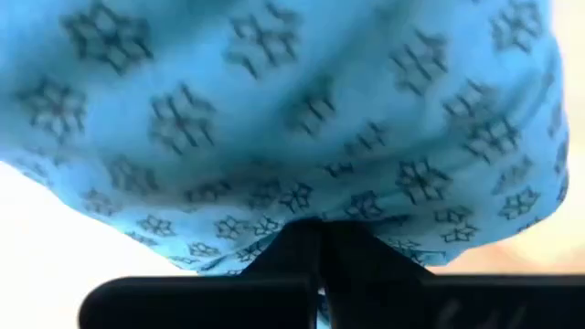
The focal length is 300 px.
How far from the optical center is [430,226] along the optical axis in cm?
8.8

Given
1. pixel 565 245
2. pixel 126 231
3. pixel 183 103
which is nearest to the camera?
pixel 183 103

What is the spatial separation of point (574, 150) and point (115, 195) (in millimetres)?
163

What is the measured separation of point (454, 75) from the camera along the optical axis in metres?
0.066

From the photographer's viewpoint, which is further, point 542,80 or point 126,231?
point 126,231

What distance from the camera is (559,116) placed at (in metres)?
0.076

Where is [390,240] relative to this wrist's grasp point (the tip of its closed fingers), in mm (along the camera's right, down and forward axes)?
(20, 5, -18)

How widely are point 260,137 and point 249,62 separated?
18 mm

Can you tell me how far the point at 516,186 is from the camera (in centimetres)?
8.3

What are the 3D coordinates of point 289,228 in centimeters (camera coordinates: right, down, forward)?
(-0.1, 1.8, 8.0)

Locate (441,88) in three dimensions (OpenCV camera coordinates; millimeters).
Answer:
(34, -17, 67)

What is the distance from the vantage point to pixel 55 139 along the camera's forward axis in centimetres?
7.3

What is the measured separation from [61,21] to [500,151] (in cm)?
10.6

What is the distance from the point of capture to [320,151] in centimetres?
7.4

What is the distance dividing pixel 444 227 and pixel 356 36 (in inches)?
2.42

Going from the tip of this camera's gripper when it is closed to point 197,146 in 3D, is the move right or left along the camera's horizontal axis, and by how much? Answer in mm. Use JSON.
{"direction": "left", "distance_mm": 34}

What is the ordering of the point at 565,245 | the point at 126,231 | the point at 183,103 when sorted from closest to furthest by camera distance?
the point at 183,103, the point at 126,231, the point at 565,245

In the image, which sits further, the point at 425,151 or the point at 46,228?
the point at 46,228

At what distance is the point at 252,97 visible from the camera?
0.222ft

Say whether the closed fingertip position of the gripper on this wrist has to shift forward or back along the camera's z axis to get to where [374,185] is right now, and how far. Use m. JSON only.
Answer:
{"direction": "back", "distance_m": 0.030}

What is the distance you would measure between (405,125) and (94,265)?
156 mm

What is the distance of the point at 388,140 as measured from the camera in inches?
2.85

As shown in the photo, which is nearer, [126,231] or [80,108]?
[80,108]

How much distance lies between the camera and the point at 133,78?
0.067m

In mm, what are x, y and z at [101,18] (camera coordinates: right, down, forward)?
(-40, -30, 62)

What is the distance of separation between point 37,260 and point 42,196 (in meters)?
0.039

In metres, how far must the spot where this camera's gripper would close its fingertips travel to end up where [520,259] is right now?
0.103
